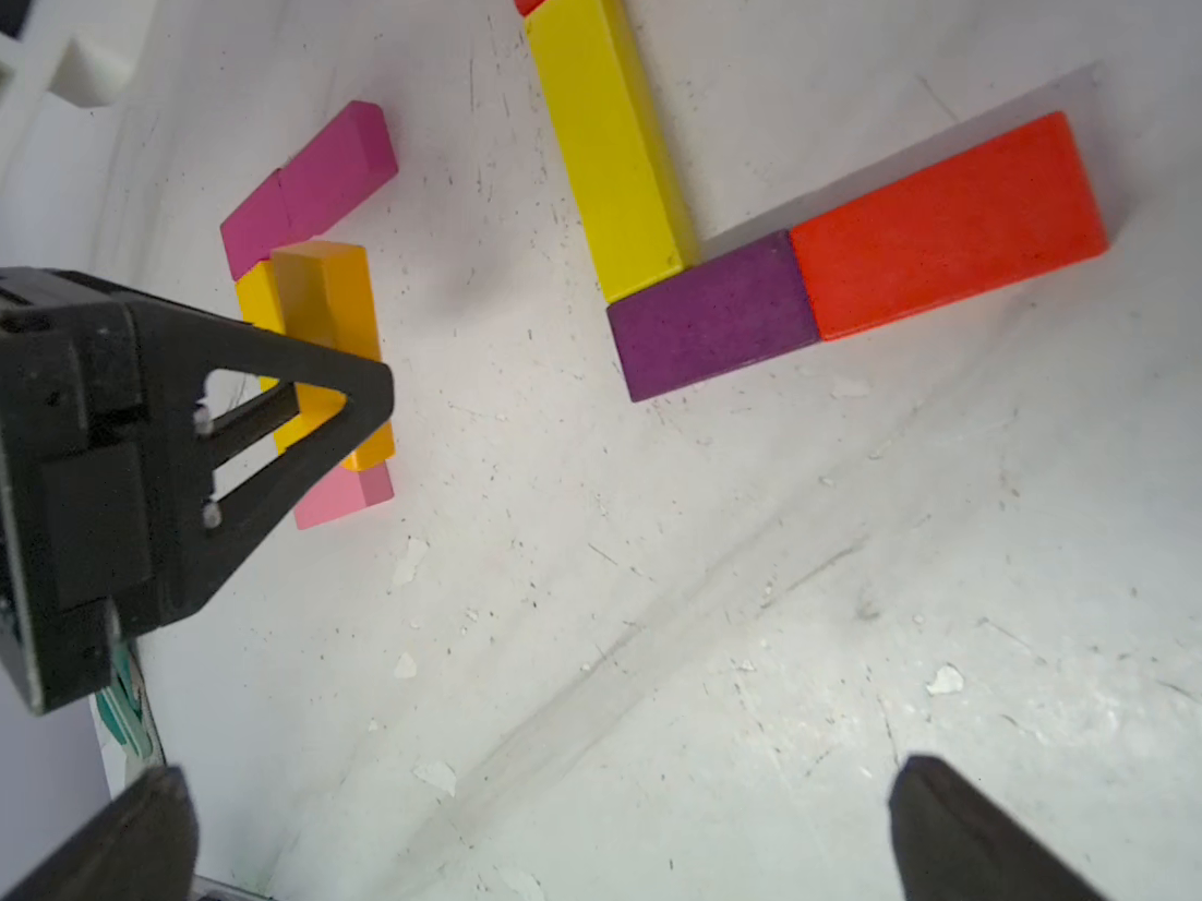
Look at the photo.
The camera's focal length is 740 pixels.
the purple block at pixel (713, 317) length estimate - 0.058 meters.
estimated depth of the purple block at pixel (713, 317) - 0.205 meters.
estimated depth of the long yellow block at pixel (617, 129) - 0.218 meters.
the orange-red block at pixel (953, 225) camera depth - 0.168 meters.
